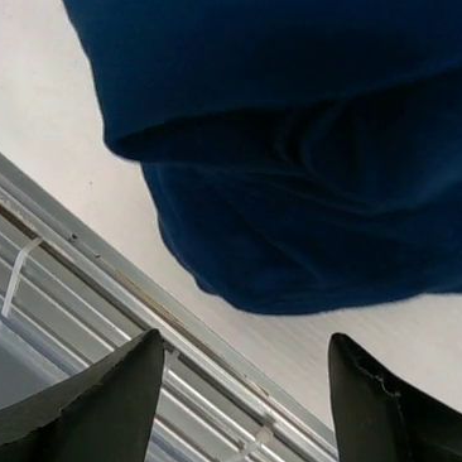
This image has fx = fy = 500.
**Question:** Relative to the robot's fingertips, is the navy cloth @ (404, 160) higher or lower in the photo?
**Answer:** higher

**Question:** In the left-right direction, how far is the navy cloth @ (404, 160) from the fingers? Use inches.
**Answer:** right by 1.4 in

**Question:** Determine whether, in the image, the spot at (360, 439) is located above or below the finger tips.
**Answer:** below

